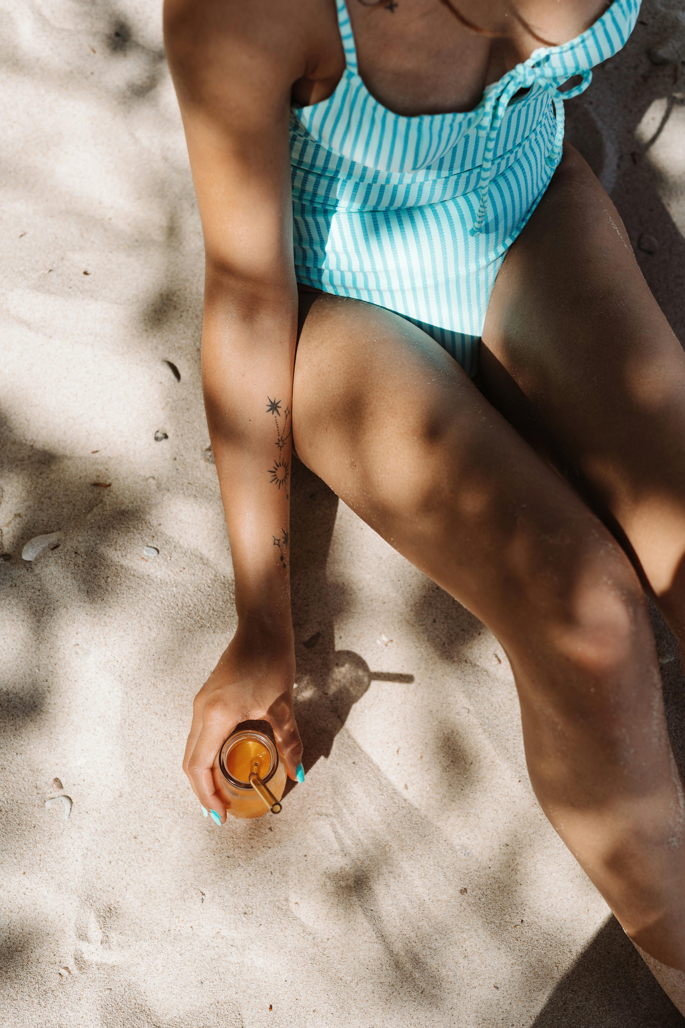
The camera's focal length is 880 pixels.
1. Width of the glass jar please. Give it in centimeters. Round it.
8 centimeters
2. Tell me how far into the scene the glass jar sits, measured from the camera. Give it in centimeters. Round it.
74 centimeters
